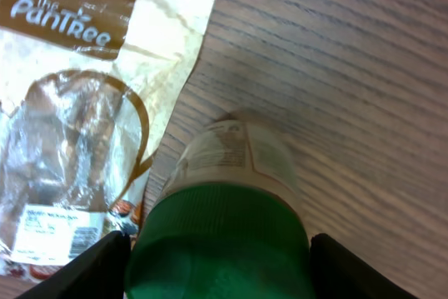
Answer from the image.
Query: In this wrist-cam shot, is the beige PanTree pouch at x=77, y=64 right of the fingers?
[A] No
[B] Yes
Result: [A] No
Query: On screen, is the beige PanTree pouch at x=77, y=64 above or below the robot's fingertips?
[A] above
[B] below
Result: [A] above
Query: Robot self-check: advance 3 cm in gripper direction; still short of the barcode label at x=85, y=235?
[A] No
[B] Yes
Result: [B] Yes
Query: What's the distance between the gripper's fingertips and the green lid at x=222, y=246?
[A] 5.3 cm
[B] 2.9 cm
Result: [B] 2.9 cm
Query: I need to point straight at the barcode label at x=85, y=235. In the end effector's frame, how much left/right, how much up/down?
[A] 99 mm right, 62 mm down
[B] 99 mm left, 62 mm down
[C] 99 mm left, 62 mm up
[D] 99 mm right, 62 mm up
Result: [B] 99 mm left, 62 mm down
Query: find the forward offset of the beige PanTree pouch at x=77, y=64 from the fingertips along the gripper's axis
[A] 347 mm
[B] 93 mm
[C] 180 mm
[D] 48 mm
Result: [B] 93 mm
